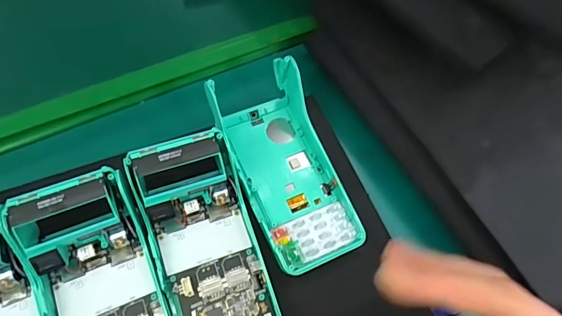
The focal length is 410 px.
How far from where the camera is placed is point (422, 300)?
170mm

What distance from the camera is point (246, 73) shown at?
1.345 ft

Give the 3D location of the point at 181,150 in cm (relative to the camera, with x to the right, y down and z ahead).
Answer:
(-7.1, -0.5, 28.9)

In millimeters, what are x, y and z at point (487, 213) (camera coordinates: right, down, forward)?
(166, 44, 326)

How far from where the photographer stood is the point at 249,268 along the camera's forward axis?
12.23 inches

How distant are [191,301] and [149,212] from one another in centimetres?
7.2

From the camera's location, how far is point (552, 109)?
1.182 feet

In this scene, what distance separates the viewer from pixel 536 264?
31.2cm

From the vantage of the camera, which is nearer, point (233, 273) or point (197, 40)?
point (233, 273)

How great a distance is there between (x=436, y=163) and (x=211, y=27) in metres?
0.270

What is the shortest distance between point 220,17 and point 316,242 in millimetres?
264

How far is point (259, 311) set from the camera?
298 mm

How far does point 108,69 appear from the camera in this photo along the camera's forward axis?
21.99 inches

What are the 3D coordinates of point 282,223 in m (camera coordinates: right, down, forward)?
(0.001, 0.054, 0.332)

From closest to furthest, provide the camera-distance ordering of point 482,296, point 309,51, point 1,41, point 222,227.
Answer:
point 482,296 < point 222,227 < point 309,51 < point 1,41

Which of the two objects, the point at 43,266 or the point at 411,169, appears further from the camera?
the point at 411,169

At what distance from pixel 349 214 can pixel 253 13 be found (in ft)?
0.787

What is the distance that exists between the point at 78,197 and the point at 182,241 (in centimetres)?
8.4

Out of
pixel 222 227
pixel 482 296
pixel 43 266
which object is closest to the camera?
pixel 482 296

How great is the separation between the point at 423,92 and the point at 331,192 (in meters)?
0.116

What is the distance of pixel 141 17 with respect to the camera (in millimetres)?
576

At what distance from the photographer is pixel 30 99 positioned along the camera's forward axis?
50.6 centimetres

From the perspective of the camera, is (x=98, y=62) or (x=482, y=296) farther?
(x=98, y=62)
